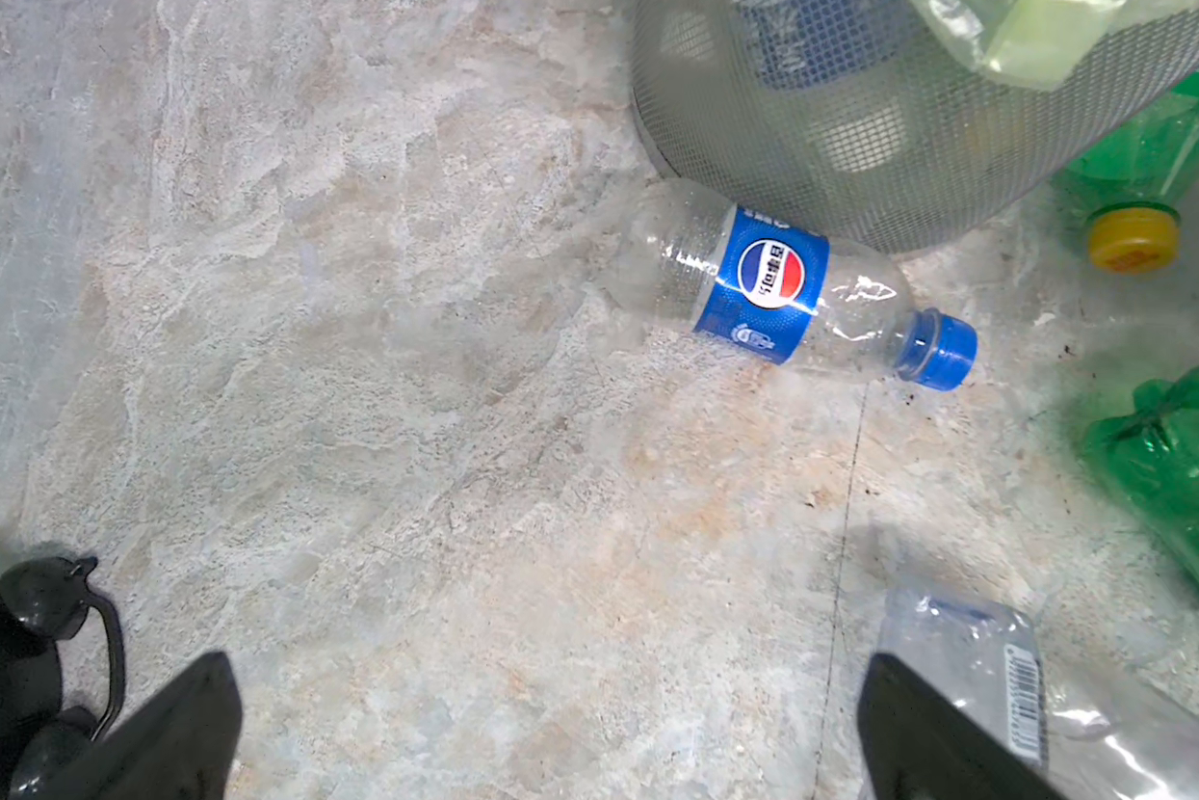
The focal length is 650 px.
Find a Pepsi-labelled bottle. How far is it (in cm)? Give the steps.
Location: (717, 270)
Endpoints: (625, 233), (973, 357)
Span in the image = √((973 - 625)² + (357 - 233)²) = 369 px
True span ≈ 15.3 cm
Distance = focal length · true span / span in the image = 650 · 15.3 / 369 = 27.0 cm
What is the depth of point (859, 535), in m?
0.284
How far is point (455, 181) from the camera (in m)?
0.353
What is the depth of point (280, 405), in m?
0.314
